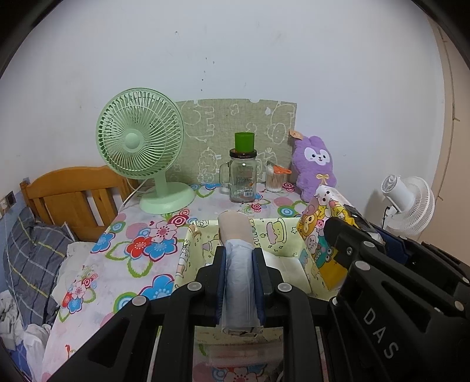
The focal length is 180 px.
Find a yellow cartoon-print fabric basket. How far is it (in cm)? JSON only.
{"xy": [273, 232], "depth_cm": 27.3}
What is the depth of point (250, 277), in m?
0.10
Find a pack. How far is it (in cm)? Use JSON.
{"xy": [320, 232], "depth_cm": 13.1}
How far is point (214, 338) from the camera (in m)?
0.15
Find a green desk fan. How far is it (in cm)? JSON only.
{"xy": [141, 147], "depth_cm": 32.3}
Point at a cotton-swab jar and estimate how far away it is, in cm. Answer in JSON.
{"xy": [275, 178], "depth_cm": 53.8}
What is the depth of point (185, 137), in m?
0.54
